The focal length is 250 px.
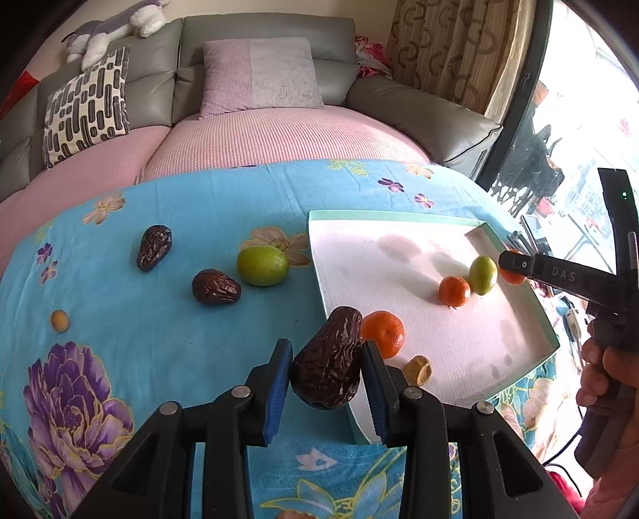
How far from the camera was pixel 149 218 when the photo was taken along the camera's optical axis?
26.6 centimetres

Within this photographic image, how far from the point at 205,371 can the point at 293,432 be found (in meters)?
0.084

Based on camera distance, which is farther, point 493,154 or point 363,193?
point 493,154

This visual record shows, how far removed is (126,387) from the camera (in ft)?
0.466

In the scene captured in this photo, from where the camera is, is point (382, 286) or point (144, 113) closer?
point (382, 286)

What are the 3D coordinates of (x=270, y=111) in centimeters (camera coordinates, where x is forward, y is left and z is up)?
(58.1, 15.7, 49.9)

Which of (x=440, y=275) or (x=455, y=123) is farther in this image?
(x=455, y=123)

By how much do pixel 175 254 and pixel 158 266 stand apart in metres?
0.025

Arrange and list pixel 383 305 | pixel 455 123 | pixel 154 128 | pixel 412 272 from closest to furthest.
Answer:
pixel 383 305
pixel 412 272
pixel 455 123
pixel 154 128

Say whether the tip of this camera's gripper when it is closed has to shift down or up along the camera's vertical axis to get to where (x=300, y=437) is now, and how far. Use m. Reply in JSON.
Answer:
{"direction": "down", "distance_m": 0.079}

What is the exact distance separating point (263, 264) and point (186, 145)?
0.433m

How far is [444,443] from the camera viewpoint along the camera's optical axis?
0.166 feet

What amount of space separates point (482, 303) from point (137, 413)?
14.84 inches

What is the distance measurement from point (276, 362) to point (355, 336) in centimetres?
4.2

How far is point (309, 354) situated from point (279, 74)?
0.839m

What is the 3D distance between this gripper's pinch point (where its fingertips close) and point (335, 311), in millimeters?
19

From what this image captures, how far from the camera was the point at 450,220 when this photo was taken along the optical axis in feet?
1.035

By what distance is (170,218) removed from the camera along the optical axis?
271 millimetres

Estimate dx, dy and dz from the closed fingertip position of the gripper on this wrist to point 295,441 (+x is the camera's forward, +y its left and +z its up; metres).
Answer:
(0.020, 0.021, -0.082)

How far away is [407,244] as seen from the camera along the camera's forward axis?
0.298 meters

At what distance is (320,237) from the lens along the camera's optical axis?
280 mm

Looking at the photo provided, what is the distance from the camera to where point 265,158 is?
425 mm

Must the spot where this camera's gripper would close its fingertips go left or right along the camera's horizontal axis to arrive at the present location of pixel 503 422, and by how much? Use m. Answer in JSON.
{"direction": "right", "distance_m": 0.059}

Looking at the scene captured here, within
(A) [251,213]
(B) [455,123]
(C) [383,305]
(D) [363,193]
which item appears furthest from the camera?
(B) [455,123]

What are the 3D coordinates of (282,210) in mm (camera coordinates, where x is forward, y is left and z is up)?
(309, 55, 93)

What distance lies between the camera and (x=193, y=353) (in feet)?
0.581

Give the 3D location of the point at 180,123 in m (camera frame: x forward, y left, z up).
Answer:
(0.597, 0.485, 0.534)
